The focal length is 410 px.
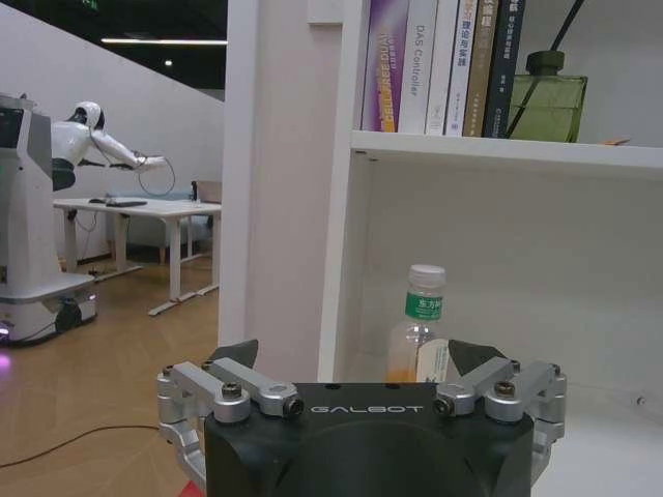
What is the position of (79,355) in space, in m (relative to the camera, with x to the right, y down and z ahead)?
(-1.369, 0.556, 2.186)

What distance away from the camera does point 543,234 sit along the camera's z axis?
623 millimetres

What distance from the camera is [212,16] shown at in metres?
5.897

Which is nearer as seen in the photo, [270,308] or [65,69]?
[270,308]

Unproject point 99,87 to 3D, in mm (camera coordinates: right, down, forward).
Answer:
(-2321, -1654, 4040)

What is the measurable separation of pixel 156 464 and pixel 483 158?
1532 mm

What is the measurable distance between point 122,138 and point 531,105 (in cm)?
466.2

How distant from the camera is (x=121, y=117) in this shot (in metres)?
4.293

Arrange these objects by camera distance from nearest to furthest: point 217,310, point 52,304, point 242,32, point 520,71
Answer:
point 520,71 < point 242,32 < point 52,304 < point 217,310

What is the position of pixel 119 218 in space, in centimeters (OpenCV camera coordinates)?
(-192.5, -30.7, 367.0)

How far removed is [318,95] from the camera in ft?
2.181

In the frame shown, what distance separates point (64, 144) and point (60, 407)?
1.560 metres

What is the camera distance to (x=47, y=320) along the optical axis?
229.2cm

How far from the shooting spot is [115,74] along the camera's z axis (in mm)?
4213

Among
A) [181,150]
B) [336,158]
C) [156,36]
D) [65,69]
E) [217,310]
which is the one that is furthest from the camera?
[156,36]

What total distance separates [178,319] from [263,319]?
2.295 meters

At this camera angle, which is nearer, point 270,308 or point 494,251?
point 494,251

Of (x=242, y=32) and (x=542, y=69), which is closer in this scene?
(x=542, y=69)

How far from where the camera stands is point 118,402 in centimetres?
179.7

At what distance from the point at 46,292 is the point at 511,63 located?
2608mm

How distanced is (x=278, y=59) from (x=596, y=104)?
488mm

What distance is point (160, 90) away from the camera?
15.844 feet

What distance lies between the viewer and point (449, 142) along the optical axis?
40.4cm
